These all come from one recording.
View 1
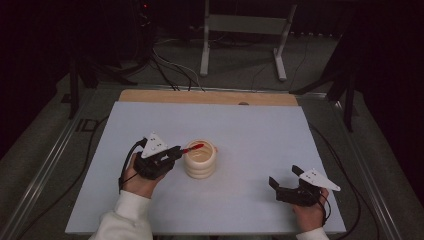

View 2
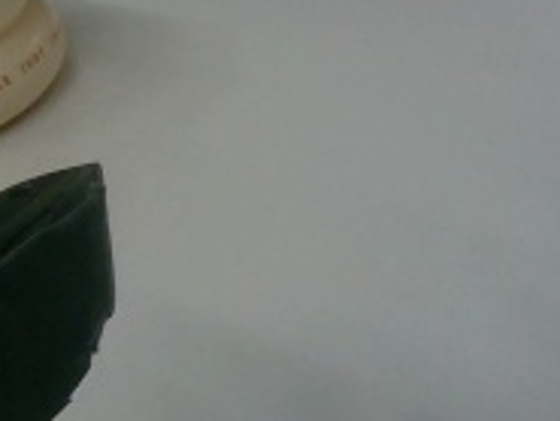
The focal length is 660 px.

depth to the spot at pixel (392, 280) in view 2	0.184 metres
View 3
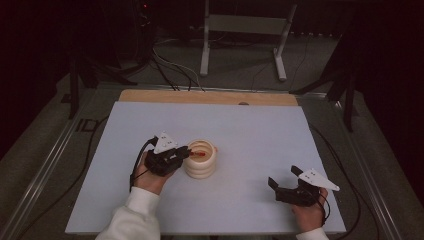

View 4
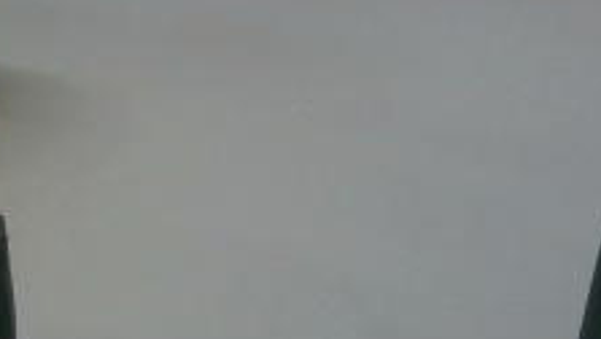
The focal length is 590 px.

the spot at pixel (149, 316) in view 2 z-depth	0.192 metres
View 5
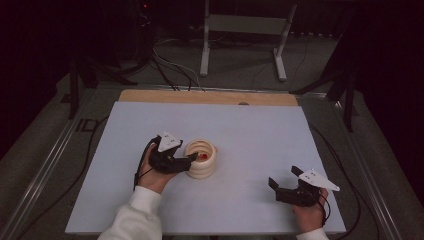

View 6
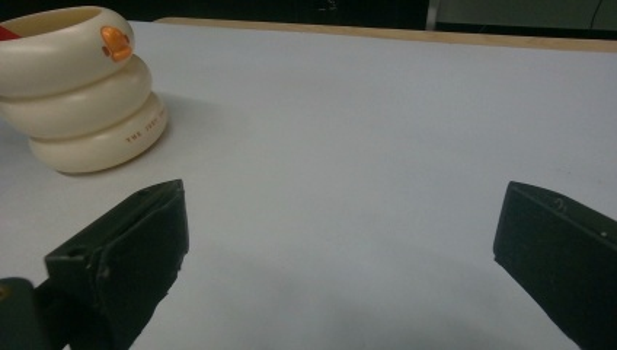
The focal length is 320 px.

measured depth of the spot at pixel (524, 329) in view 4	0.175 metres
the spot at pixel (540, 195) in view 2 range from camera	0.195 metres
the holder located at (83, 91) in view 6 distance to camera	0.207 metres
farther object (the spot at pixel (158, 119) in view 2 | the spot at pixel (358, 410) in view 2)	the spot at pixel (158, 119) in view 2
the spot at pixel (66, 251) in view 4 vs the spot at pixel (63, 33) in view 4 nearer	the spot at pixel (66, 251) in view 4
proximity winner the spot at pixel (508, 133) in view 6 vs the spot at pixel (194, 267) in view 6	the spot at pixel (194, 267) in view 6
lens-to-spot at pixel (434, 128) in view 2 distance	0.226 metres
